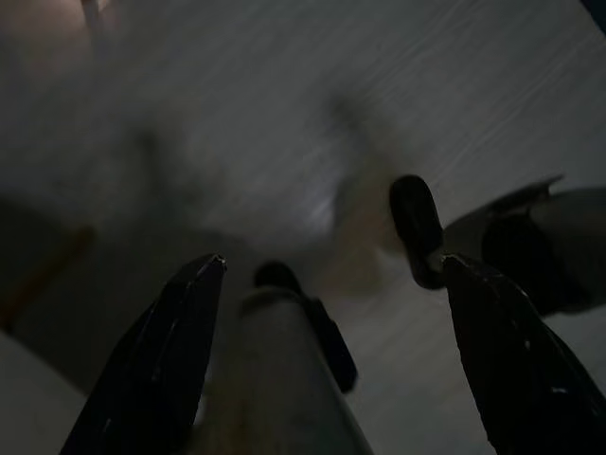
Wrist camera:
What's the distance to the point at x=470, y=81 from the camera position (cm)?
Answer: ~60.2 centimetres
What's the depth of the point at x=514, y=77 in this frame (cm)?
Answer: ~60.4 centimetres
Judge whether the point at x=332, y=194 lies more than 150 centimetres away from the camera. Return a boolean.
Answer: false
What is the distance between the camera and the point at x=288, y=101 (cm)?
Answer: ~58.3 centimetres
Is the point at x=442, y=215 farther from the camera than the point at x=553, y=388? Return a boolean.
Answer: true
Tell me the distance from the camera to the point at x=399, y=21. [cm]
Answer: ~58.9 centimetres
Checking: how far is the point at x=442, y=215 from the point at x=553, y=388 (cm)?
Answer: ~58.4 centimetres
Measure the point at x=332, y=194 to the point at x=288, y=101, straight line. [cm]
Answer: ~15.6 centimetres
